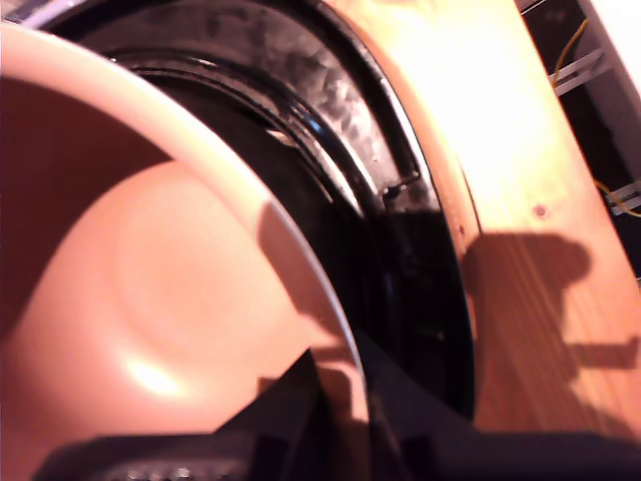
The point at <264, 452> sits 6 centimeters from the camera.
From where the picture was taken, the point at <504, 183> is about 28 centimeters away.
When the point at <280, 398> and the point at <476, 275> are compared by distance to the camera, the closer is the point at <280, 398>.
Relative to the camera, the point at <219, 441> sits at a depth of 6 centimeters.
